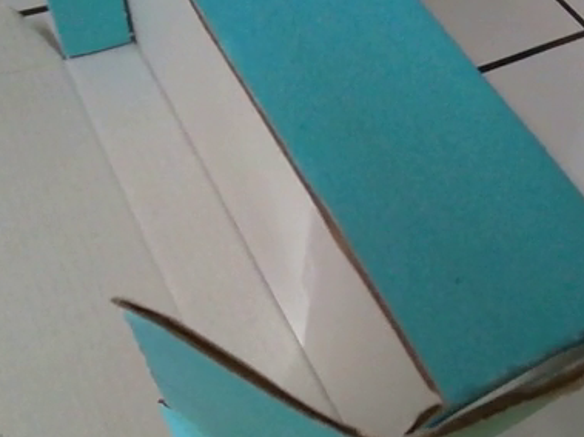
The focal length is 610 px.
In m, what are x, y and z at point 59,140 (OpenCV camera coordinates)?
(-0.081, -0.027, 0.220)

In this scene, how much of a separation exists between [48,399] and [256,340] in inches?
2.38

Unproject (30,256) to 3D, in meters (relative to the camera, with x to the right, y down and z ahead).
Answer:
(-0.082, 0.012, 0.195)

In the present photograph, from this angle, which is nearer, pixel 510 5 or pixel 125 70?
pixel 125 70

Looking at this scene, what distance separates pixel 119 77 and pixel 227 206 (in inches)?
2.86

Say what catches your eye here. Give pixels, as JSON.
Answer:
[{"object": "teal wall", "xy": [407, 148]}]

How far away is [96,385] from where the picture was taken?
6.84 inches

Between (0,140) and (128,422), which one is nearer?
(128,422)

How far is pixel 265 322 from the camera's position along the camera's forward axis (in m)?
0.188

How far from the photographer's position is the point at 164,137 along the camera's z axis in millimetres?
225

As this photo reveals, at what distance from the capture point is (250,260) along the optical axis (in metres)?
0.199

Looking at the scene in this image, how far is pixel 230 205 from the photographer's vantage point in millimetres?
204

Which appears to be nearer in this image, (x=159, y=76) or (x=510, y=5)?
(x=159, y=76)

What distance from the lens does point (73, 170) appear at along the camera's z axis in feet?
0.702

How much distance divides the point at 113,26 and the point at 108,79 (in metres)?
0.019

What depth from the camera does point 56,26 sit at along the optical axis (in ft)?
0.741

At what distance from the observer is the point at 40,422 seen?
0.548 ft

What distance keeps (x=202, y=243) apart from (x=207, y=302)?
0.021m
